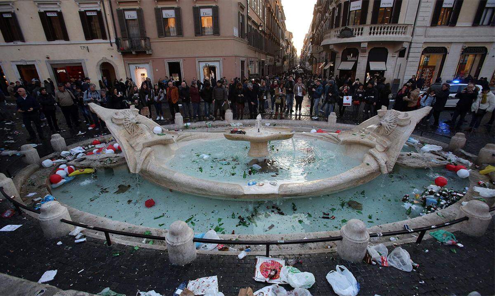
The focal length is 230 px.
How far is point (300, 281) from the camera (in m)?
2.90
